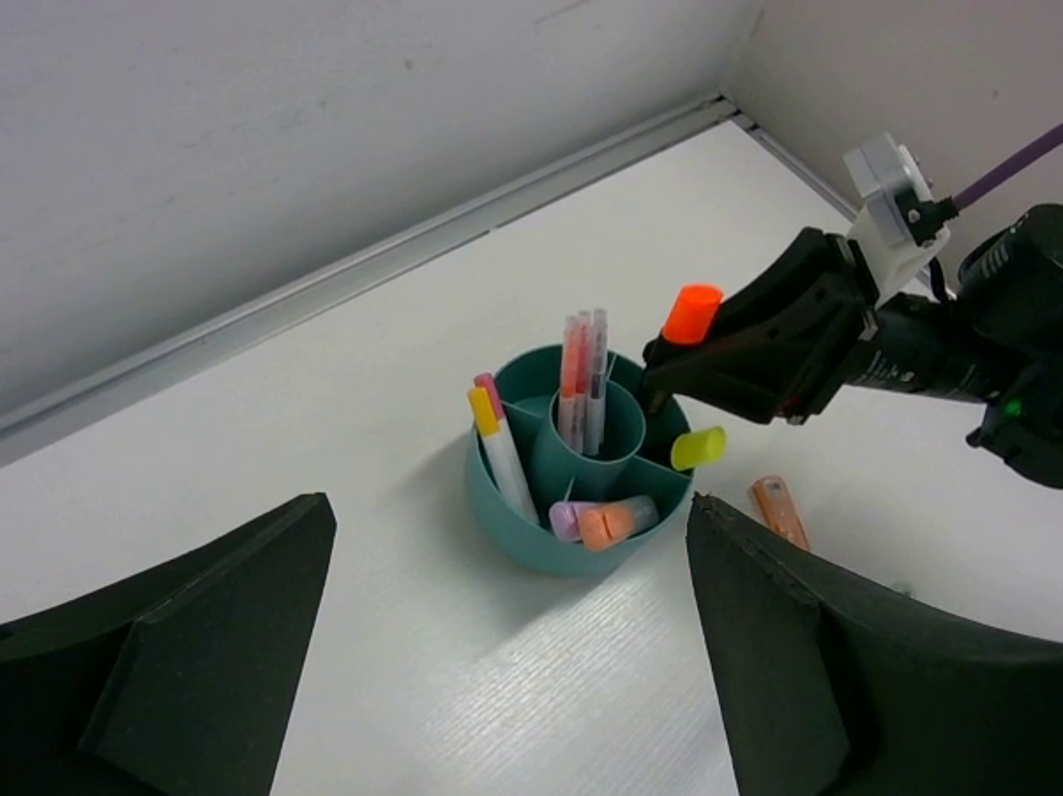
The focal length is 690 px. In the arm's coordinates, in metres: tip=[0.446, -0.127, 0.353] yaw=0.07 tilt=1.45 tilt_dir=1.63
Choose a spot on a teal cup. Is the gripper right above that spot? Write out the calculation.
Teal cup: at (516, 528)
Going straight down, the gripper lands at: (438, 748)
Gap right in the picture ≈ 0.037 m
Gap up in the picture ≈ 0.117 m
Picture right, in the arm's axes = (cos(yaw), sin(yaw)) = (cos(0.07), sin(0.07)) = (0.998, 0.070)
Picture up, in the arm's axes = (-sin(yaw), cos(yaw)) = (-0.070, 0.998)
Move = gap right × picture right + gap up × picture up = 0.037 × (0.998, 0.070) + 0.117 × (-0.070, 0.998) = (0.029, 0.119) m
New position = tip + move = (0.446, -0.127) + (0.029, 0.119) = (0.475, -0.008) m
Length of the move = √(0.029² + 0.119²) = 0.122 m
Lined up (within 0.02 m)? 0.122 ≥ 0.02, so no
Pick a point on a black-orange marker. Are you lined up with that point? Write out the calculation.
Black-orange marker: at (689, 318)
Going straight down, the gripper lands at: (438, 748)
Gap right in the picture ≈ 0.120 m
Gap up in the picture ≈ 0.201 m
Picture right, in the arm's axes = (cos(yaw), sin(yaw)) = (cos(0.07), sin(0.07)) = (0.998, 0.070)
Picture up, in the arm's axes = (-sin(yaw), cos(yaw)) = (-0.070, 0.998)
Move = gap right × picture right + gap up × picture up = 0.120 × (0.998, 0.070) + 0.201 × (-0.070, 0.998) = (0.106, 0.209) m
New position = tip + move = (0.446, -0.127) + (0.106, 0.209) = (0.552, 0.082) m
Length of the move = √(0.106² + 0.209²) = 0.234 m
Lined up (within 0.02 m)? 0.234 ≥ 0.02, so no
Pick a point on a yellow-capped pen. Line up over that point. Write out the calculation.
Yellow-capped pen: at (484, 424)
Going straight down, the gripper lands at: (438, 748)
Gap right in the picture ≈ 0.012 m
Gap up in the picture ≈ 0.174 m
Picture right, in the arm's axes = (cos(yaw), sin(yaw)) = (cos(0.07), sin(0.07)) = (0.998, 0.070)
Picture up, in the arm's axes = (-sin(yaw), cos(yaw)) = (-0.070, 0.998)
Move = gap right × picture right + gap up × picture up = 0.012 × (0.998, 0.070) + 0.174 × (-0.070, 0.998) = (0.000, 0.174) m
New position = tip + move = (0.446, -0.127) + (0.000, 0.174) = (0.446, 0.047) m
Length of the move = √(0.000² + 0.174²) = 0.174 m
Lined up to begin with (within 0.02 m)? 0.174 ≥ 0.02, so no
